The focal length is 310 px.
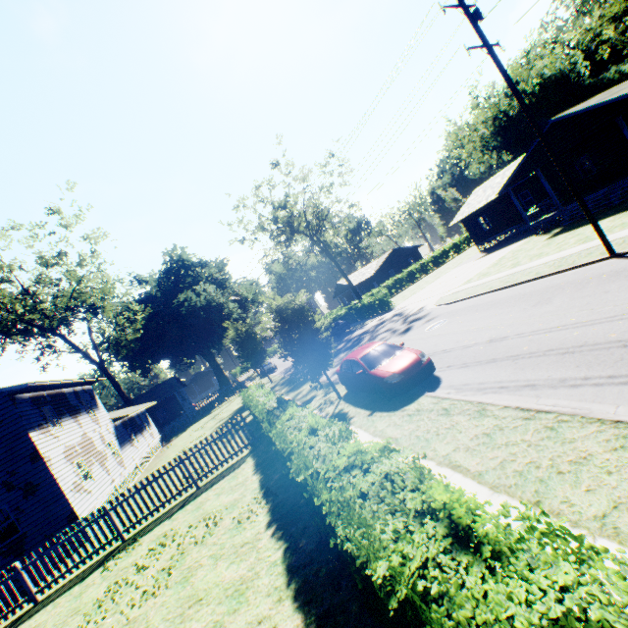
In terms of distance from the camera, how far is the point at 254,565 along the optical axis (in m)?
6.42

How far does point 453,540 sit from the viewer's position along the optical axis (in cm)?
252

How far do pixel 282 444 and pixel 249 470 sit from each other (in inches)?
243

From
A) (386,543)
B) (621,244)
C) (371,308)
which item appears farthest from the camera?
(371,308)

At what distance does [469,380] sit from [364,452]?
5.32 m

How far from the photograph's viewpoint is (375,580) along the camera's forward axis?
2.76 meters

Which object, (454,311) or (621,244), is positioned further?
(454,311)

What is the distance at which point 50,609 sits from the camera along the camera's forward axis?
10078mm

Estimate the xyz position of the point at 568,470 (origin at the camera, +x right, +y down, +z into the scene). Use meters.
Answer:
(3.53, 2.17, 4.36)

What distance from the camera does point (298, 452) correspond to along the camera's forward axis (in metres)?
5.99

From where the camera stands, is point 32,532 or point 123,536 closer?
point 123,536

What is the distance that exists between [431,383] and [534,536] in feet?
27.1

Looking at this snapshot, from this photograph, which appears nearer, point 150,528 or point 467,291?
point 150,528

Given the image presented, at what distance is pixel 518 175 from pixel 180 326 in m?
46.5

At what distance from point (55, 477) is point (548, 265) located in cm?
2568

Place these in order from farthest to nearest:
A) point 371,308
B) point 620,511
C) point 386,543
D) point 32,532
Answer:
point 371,308
point 32,532
point 620,511
point 386,543

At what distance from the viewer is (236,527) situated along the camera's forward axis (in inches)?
325

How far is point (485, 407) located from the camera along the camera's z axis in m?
6.86

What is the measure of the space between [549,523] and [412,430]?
5.93 meters

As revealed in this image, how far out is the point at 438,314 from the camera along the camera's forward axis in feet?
61.1

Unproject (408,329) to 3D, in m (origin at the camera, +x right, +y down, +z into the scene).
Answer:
(5.82, 0.94, 19.31)

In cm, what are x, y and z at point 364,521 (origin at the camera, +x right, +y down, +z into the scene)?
(51, 209, 316)

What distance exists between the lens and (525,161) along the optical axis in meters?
23.2
